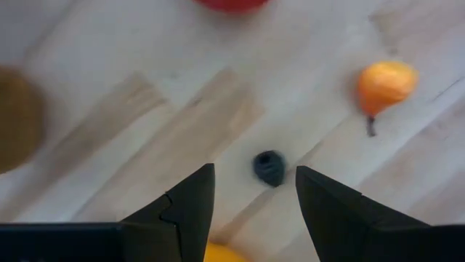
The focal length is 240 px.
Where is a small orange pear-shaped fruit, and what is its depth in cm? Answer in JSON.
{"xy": [388, 79], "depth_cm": 14.2}
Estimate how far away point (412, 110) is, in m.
0.173
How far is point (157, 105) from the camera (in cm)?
16.7
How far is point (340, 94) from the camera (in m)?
0.170
